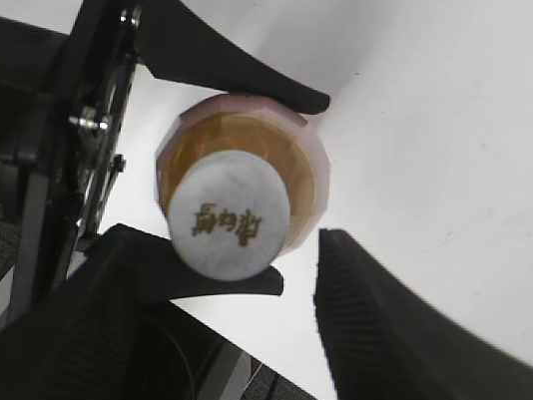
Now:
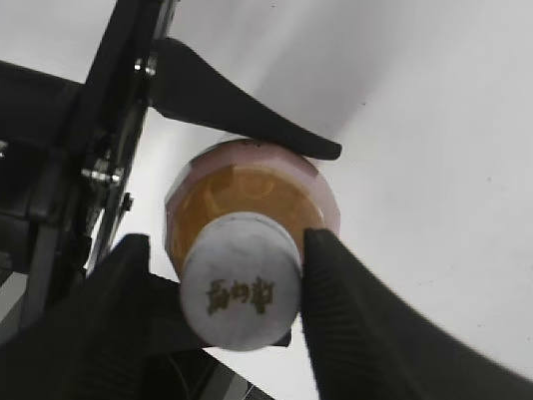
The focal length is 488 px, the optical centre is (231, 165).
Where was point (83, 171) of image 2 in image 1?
[70, 118]
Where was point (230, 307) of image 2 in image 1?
[214, 233]
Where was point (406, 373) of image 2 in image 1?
on the gripper
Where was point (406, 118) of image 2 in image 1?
[399, 85]
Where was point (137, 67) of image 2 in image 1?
[122, 18]
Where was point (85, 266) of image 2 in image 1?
[78, 223]
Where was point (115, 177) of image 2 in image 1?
[103, 124]
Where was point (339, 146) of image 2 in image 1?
[328, 97]
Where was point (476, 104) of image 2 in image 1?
[469, 69]
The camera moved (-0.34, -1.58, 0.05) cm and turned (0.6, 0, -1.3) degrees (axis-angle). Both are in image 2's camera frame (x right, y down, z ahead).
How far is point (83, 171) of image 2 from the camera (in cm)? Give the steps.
Match in image 1: (70, 118)
Lens distortion: small
With the camera's turn undone = (70, 118) rotated by (-0.6, 0, 1.3) degrees = (71, 120)
Disparity in y = 120 − 171 = -51 px
Pixels from centre = 120 − 165 = -45 px
Depth = (focal length × move down − pixels from centre × move ahead) ÷ disparity = (488 × (-1.58) − (-45) × 0.05) ÷ (-51) = (-771.04 − (-2.25)) ÷ (-51) = -768.79 ÷ (-51) = 15.1 cm
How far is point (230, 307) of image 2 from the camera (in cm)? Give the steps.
Match in image 1: (214, 233)
Lens distortion: small
With the camera's turn undone = (214, 233) rotated by (-0.6, 0, 1.3) degrees = (212, 238)
Disparity in y = 238 − 307 = -69 px
Pixels from centre = 238 − 165 = 73 px
Depth = (focal length × move down − pixels from centre × move ahead) ÷ disparity = (488 × (-1.58) − 73 × 0.05) ÷ (-69) = (-771.04 − 3.65) ÷ (-69) = -774.69 ÷ (-69) = 11.2 cm
